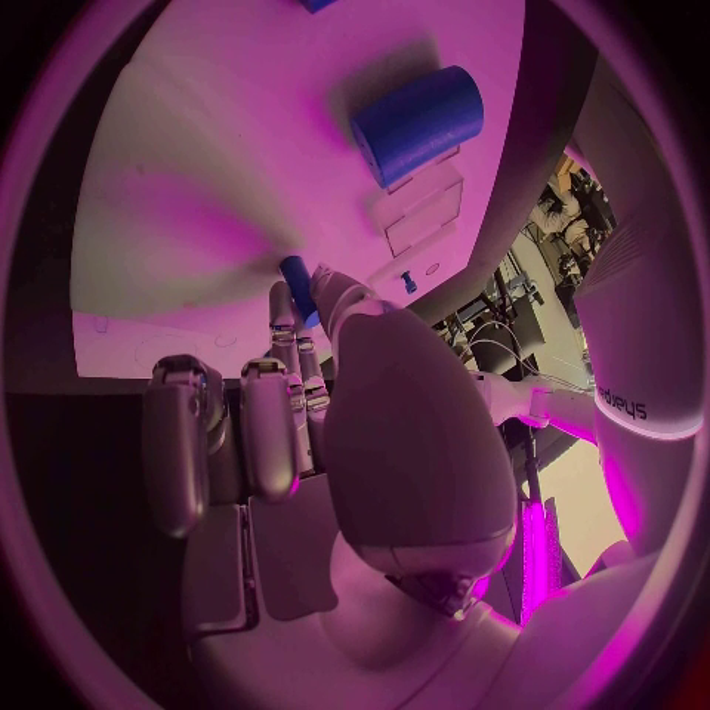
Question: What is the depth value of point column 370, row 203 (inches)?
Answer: 5 in

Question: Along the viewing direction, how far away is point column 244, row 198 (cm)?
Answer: 8 cm

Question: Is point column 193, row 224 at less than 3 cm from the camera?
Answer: no

